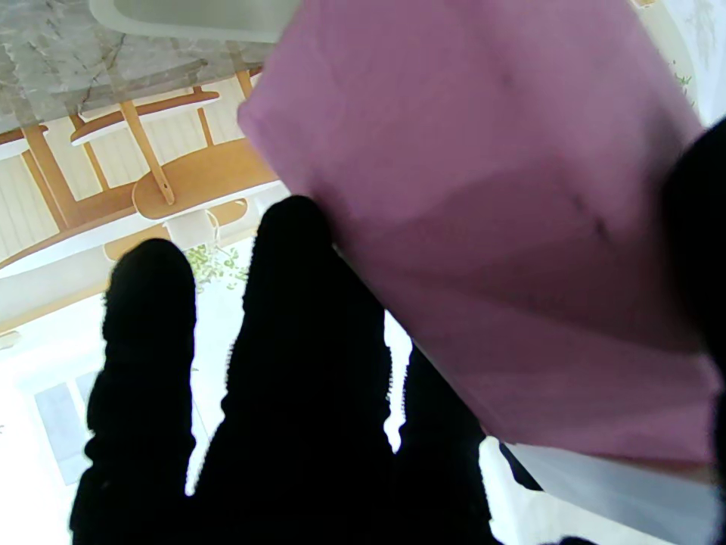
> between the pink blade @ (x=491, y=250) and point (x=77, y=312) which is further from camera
point (x=77, y=312)
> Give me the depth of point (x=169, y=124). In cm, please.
~42.5cm
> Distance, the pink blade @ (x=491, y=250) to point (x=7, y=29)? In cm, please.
~30.7cm
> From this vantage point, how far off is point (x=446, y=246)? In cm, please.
~8.5cm
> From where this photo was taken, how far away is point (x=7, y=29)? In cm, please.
~22.6cm
